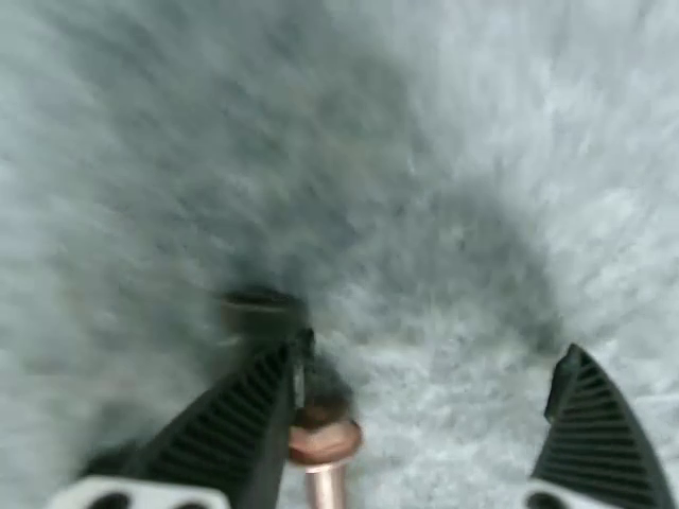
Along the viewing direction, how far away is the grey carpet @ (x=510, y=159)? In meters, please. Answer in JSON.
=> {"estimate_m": 0.118}
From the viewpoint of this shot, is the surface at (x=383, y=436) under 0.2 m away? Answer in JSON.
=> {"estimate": true}
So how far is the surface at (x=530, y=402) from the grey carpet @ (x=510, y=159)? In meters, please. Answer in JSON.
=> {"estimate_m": 0.063}
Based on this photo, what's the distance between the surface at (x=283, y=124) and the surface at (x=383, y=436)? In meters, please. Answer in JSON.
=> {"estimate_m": 0.085}
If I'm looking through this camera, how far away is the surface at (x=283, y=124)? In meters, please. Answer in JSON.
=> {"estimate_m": 0.117}
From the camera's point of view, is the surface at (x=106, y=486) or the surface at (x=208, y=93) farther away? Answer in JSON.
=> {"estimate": "surface at (x=208, y=93)"}
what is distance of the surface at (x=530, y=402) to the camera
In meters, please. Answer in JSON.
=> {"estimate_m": 0.126}
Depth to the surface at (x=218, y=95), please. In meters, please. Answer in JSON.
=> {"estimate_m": 0.116}
